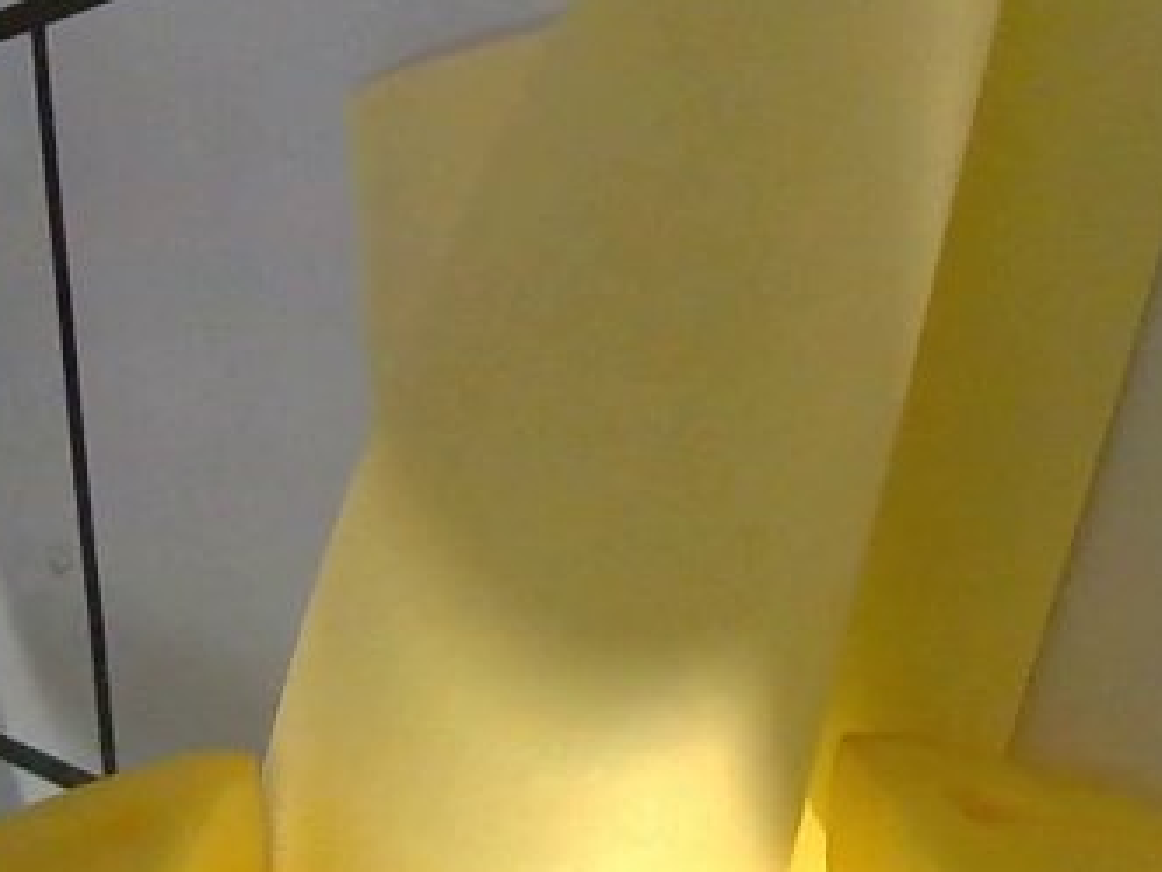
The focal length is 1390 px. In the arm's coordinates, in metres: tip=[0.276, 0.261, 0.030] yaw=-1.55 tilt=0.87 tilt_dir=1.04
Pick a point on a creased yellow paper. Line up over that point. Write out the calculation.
Creased yellow paper: at (568, 642)
Spot straight below the gripper: (540, 819)
Offset right in the image ~ 0.003 m
Offset up in the image ~ 0.013 m
Image right, in the arm's axes = (cos(yaw), sin(yaw)) = (cos(-1.55), sin(-1.55)) = (0.021, -1.000)
Image up, in the arm's axes = (-sin(yaw), cos(yaw)) = (1.000, 0.021)
Move = offset right * image right + offset up * image up = 0.003 * (0.021, -1.000) + 0.013 * (1.000, 0.021) = (0.013, -0.003) m
New position = tip + move = (0.276, 0.261) + (0.013, -0.003) = (0.289, 0.258) m
Distance to move = sqrt(0.013**2 + (-0.003)**2) = 0.013 m
Lined up already (within 0.02 m)? 0.013 < 0.02, so yes
